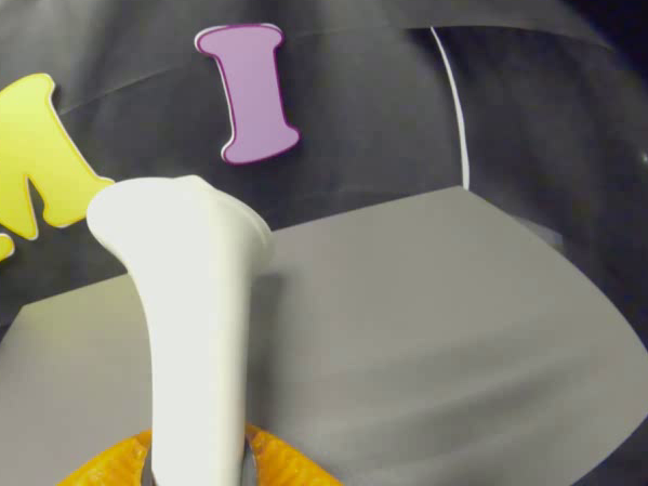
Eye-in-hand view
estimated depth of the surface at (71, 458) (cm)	12.2
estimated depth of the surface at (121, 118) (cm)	42.3
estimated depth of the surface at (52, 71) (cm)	33.7
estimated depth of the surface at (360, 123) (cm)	56.9
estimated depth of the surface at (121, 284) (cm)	30.8
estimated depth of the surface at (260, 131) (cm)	52.3
